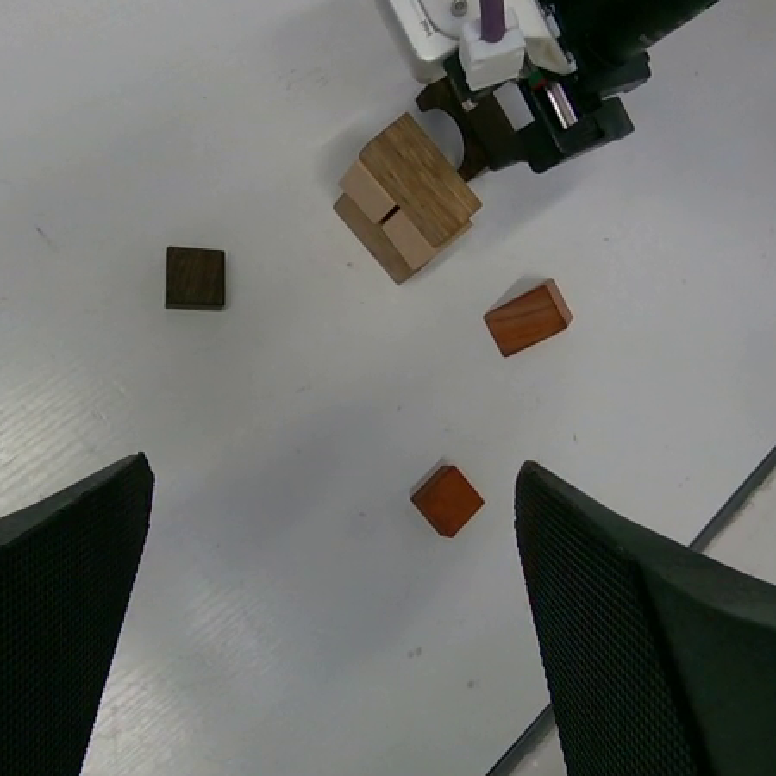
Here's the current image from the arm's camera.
Question for the scene: gripper goes 0.31 meters ahead in its facing direction — is the dark block at <195, 269> still beyond it?
No
To get my fingers lined up with the dark block at <195, 269>, which way and how far do I move sideways? I need it in m. Roughly is fine. Tell me briefly.
0.08 meters left, approximately.
